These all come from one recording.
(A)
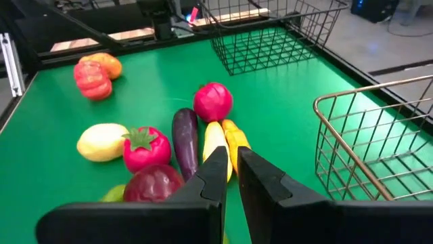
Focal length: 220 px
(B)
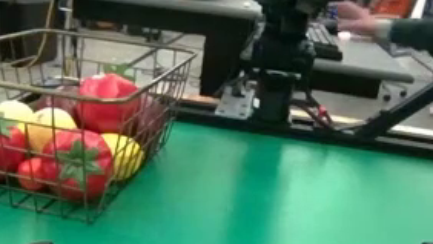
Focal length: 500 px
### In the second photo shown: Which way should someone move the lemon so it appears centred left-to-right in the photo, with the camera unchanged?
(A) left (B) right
B

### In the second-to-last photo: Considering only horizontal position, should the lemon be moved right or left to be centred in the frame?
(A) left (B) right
B

